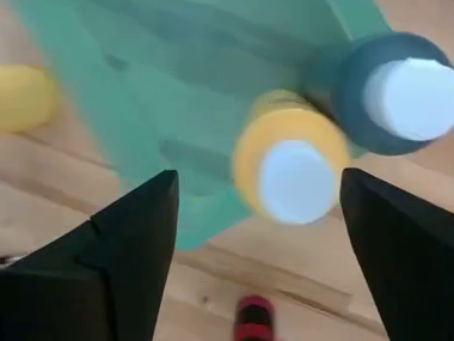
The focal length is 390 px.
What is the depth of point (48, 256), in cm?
6.1
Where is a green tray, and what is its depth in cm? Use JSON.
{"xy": [209, 42], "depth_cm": 29.4}
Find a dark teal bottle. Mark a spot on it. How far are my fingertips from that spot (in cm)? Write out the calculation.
Where the fingertips would meet: pixel (269, 191), depth ≈ 10.9 cm
Dark teal bottle: pixel (396, 99), depth ≈ 12.7 cm
Ahead = object depth − fingertip depth = 12.7 − 10.9 = 1.8 cm
Right of the fingertips ≈ 4.3 cm
Down from the fingertips ≈ -2.7 cm
Distance = √(ahead² + right² + down²) = √(1.8² + 4.3² + (-2.7)²) = 5.4 cm
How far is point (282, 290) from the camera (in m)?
0.318
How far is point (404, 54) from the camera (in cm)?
14.2
